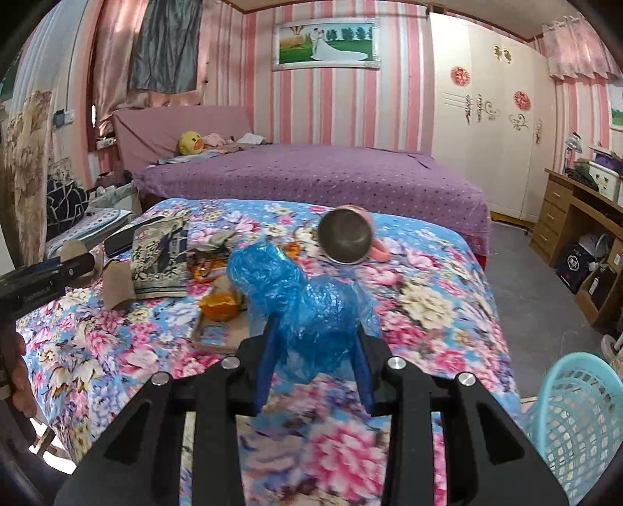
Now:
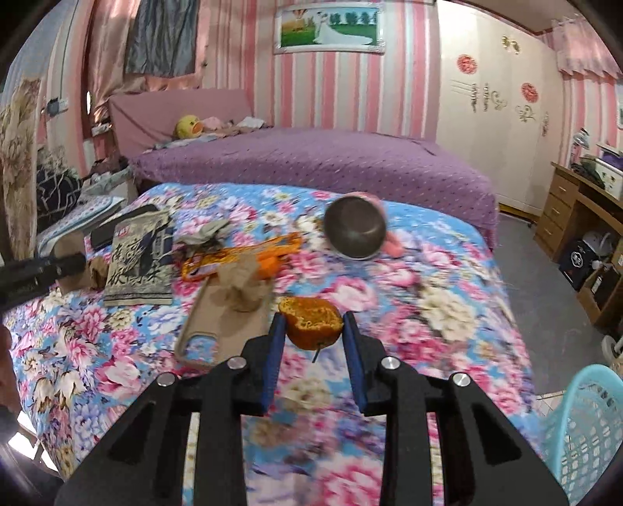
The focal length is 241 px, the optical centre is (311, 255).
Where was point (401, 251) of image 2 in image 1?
[388, 256]
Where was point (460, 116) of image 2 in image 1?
[454, 128]
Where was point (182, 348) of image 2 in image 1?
[197, 336]
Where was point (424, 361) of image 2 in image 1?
[404, 345]
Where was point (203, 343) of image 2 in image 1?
[215, 331]
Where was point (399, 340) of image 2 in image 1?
[382, 328]
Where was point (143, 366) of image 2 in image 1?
[162, 351]
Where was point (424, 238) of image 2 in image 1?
[409, 244]
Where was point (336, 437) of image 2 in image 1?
[327, 404]
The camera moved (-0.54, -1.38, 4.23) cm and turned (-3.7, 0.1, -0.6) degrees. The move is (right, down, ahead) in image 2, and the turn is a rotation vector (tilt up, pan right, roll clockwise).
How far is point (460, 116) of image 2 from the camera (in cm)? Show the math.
Same point in image 1: (454, 128)
Lens distortion: too large to triangulate
Depth ≈ 161.1 cm
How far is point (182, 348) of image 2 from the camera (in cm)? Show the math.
Same point in image 1: (197, 336)
Lens distortion: too large to triangulate
Depth ≈ 17.1 cm
